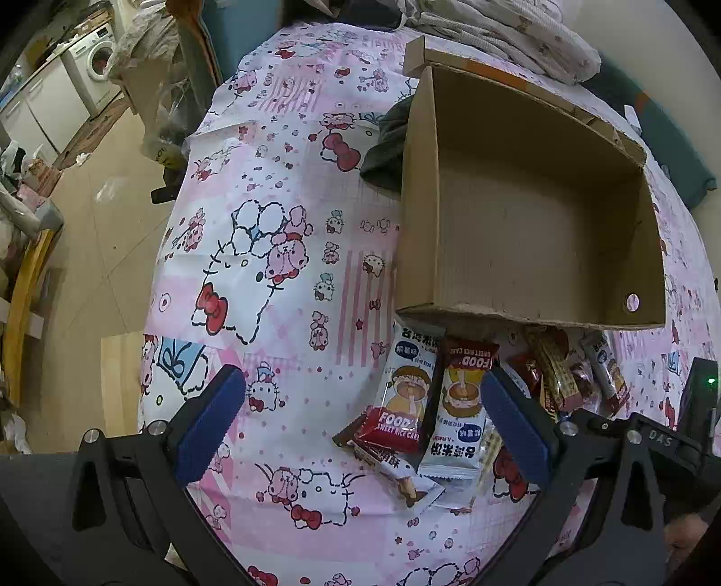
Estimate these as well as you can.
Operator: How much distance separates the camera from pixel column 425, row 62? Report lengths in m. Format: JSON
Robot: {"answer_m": 0.156}
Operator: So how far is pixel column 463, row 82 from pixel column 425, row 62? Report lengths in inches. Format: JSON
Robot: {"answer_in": 1.3}
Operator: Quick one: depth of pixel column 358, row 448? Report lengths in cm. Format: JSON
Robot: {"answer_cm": 16.8}
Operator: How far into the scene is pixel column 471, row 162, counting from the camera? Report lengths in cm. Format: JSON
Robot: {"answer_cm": 25.5}
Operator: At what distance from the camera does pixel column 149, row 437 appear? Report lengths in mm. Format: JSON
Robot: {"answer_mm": 55}
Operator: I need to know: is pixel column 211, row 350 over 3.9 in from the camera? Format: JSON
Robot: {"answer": true}
